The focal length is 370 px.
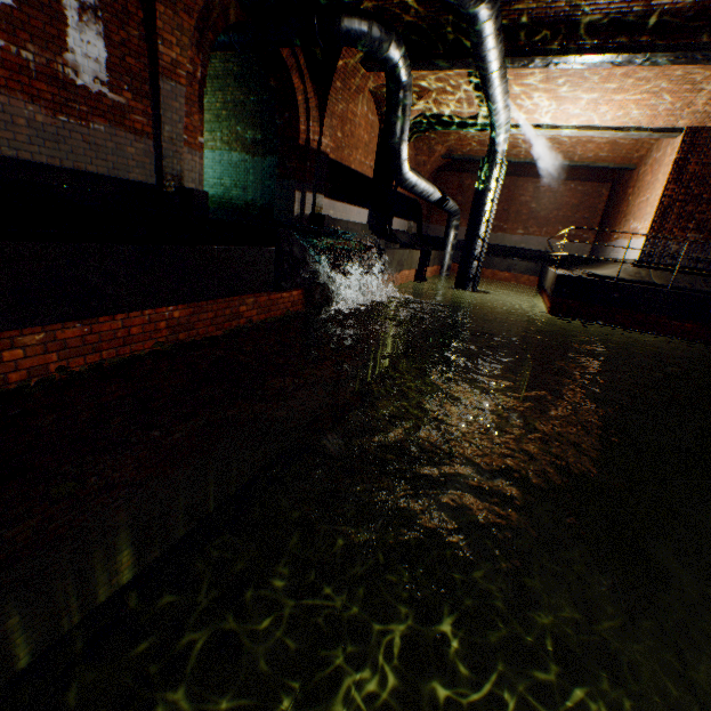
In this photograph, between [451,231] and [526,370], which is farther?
[451,231]

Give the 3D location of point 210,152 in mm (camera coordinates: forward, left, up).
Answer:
(11365, 4499, 6326)

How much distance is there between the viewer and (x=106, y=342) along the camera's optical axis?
148 inches

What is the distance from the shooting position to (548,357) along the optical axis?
37.1 feet

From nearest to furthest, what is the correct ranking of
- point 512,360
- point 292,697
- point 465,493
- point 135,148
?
point 292,697 < point 135,148 < point 465,493 < point 512,360

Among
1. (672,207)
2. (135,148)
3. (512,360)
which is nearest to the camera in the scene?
(135,148)

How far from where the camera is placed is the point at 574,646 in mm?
5652

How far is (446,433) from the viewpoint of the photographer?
11185 millimetres

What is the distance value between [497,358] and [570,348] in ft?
24.5

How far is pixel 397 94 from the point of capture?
8.19 metres

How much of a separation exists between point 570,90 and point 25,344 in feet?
43.0

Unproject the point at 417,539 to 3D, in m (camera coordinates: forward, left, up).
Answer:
(7.39, -1.25, -3.71)

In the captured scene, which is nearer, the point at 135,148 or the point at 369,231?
the point at 135,148

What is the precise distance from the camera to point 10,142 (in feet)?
14.4

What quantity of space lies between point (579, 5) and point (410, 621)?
426 inches

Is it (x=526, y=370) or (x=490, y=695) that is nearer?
(x=490, y=695)

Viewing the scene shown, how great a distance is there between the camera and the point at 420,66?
8.68 m

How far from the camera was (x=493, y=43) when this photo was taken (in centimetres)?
693

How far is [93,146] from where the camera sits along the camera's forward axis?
5.18 metres

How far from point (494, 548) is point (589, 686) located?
2.52 m

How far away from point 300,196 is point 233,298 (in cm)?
598

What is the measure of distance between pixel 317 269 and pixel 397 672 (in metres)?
6.57

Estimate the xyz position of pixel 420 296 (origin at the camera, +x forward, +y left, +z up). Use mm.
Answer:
(16118, -2890, 2636)
